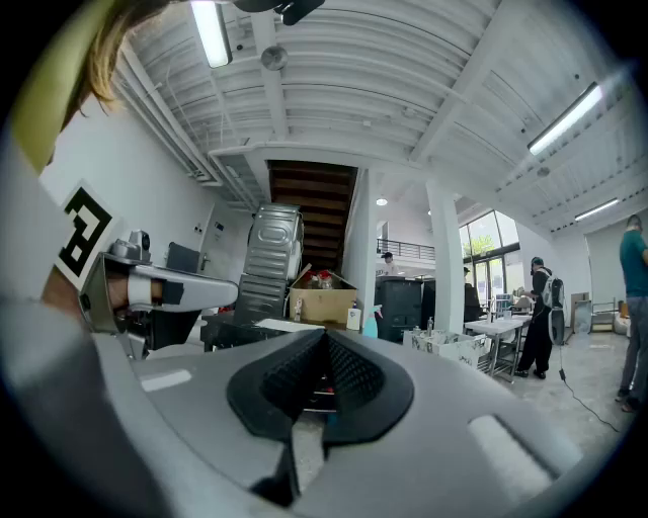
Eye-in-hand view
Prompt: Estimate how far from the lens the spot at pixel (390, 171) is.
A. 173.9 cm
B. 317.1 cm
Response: A

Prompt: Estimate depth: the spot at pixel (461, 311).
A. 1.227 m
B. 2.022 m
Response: A

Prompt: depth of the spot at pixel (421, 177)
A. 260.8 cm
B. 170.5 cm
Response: B

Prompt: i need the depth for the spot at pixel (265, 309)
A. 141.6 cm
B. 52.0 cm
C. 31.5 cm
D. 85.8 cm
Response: A

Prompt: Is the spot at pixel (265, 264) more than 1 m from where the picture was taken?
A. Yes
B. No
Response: A

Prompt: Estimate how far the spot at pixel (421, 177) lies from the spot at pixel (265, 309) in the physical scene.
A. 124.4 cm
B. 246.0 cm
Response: B

